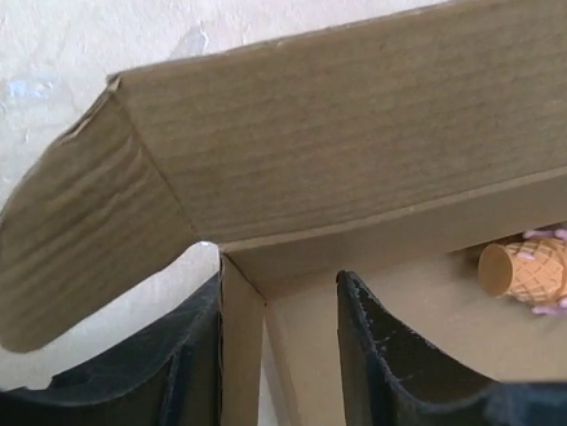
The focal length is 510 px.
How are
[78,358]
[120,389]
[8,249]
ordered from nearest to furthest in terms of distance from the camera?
[120,389] → [8,249] → [78,358]

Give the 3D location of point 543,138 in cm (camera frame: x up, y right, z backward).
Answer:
(1.7, 5.8, -10.9)

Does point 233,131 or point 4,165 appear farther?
point 4,165

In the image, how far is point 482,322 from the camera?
24.5 cm

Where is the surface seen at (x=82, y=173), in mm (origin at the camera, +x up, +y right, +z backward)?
(7, -35, -89)

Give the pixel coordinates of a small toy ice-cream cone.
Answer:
(546, 270)

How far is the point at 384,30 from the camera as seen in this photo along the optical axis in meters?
0.084

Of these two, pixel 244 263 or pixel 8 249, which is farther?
pixel 244 263

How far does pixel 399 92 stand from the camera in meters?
0.092

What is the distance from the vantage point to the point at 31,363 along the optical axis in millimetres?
233

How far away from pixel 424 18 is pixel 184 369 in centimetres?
7.2

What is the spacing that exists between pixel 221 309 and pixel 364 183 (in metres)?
0.044

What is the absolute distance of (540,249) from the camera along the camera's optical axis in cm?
21.1

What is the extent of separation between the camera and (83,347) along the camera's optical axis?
0.235 metres

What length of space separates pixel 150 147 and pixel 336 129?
3.4 centimetres

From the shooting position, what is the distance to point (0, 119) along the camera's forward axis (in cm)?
24.3

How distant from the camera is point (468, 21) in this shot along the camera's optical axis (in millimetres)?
84

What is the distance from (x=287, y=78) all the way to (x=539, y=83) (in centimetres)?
5.1
